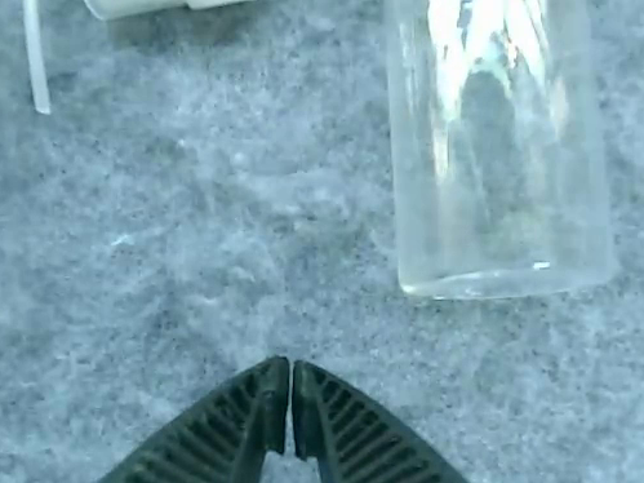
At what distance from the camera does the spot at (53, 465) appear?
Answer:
That's 137 millimeters.
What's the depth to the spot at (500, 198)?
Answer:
Depth: 141 millimeters.
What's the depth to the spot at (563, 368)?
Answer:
133 millimeters from the camera.
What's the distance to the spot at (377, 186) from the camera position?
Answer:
I'd estimate 143 millimeters.
